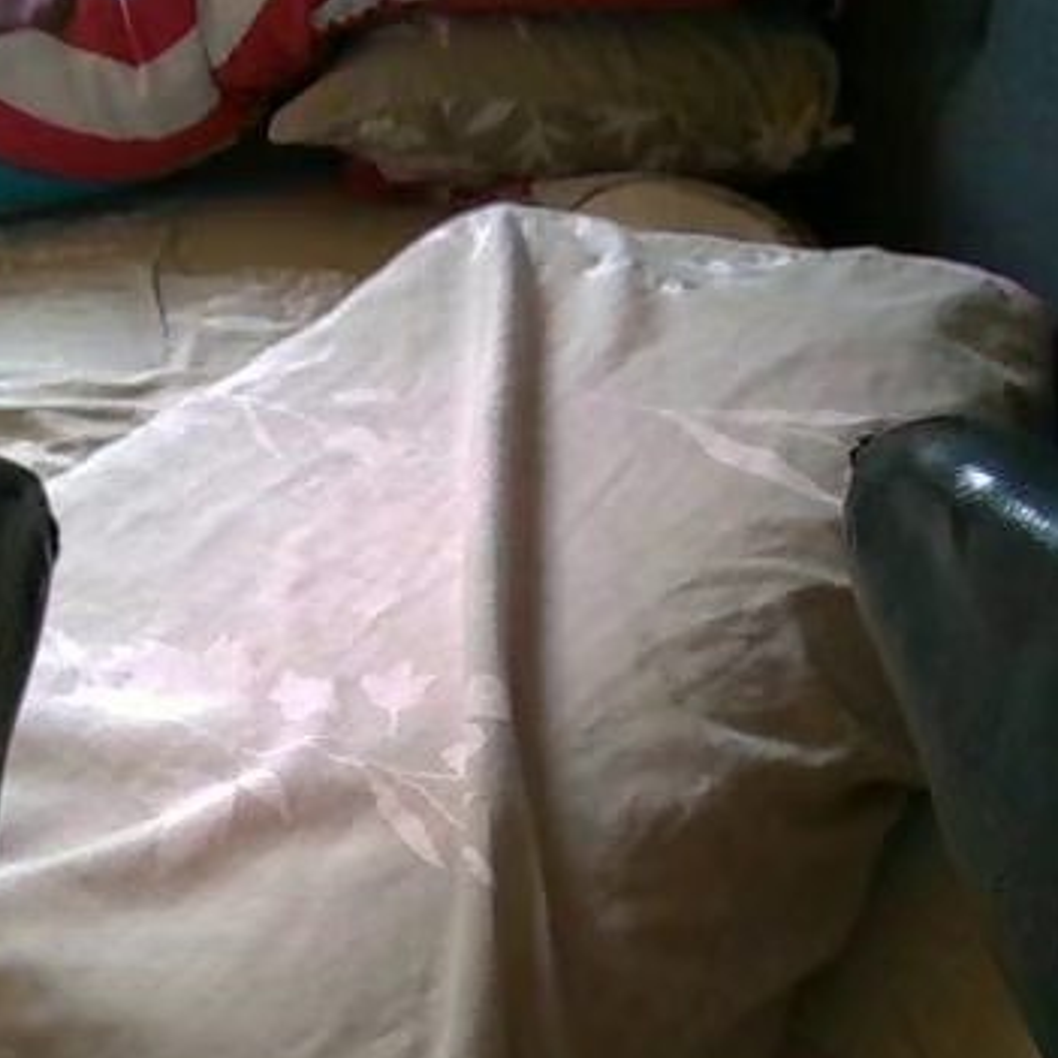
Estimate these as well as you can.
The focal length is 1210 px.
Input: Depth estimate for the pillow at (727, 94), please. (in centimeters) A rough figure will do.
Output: Approximately 87 centimeters.
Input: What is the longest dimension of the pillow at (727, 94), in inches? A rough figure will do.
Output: Approximately 16 inches.
